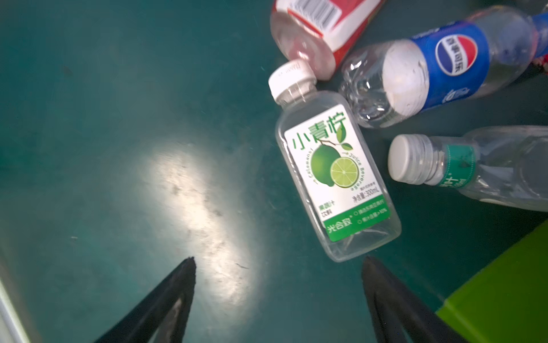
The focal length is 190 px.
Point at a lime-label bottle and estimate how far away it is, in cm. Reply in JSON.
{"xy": [334, 172], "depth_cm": 15.3}
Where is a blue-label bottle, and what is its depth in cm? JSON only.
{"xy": [444, 59], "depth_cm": 13.2}
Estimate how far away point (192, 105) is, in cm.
20.7
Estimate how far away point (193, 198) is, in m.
0.21
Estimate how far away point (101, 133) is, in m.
0.22
